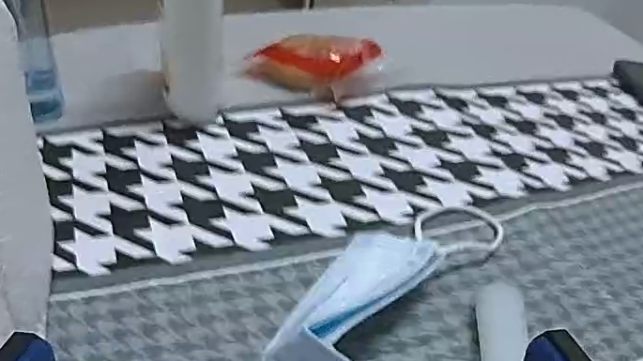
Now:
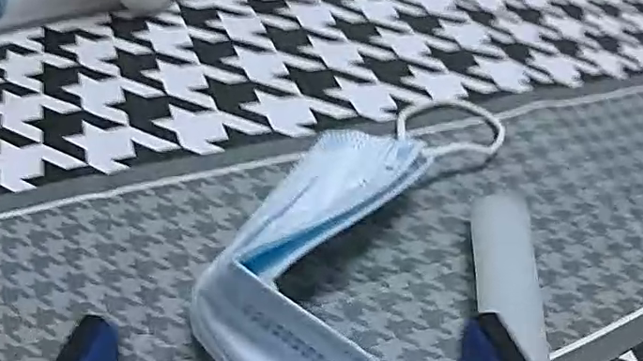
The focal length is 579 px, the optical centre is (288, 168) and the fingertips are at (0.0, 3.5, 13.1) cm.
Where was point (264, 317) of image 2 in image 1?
out of view
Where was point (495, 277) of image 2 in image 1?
[494, 349]
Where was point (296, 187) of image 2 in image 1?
[335, 277]
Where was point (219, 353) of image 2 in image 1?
out of view
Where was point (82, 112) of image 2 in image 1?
[146, 209]
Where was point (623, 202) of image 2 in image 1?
[604, 286]
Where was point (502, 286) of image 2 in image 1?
[500, 356]
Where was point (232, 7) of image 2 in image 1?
[269, 121]
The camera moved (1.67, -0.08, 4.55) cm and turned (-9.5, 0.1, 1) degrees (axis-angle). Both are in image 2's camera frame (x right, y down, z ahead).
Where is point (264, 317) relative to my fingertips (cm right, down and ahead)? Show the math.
Same point in image 1: out of view, so can't triangulate
Estimated depth ~ 12.9 cm
Right of the camera = (x - centre x) * depth / focal length = (264 - 288) * 12.9 / 579 = -0.5 cm
Down from the camera = (y - centre y) * depth / focal length = (317 - 168) * 12.9 / 579 = 3.3 cm
From the fingertips = (right, down, depth) - fingertips = (-0.5, 3.3, 12.9) - (0.0, 3.5, 13.1) = (-0.5, -0.2, -0.2) cm
Between the fingers? yes
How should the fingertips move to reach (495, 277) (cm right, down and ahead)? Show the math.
Same point in image 1: (494, 349)
Lens distortion: too large to triangulate
Estimated depth ~ 16.5 cm
Right of the camera ~ 6.3 cm
Down from the camera ~ 3.3 cm
From the fingertips = (right, down, depth) - fingertips = (6.3, 3.3, 16.5) - (0.0, 3.5, 13.1) = (6.3, -0.2, 3.4) cm
Between the fingers? no
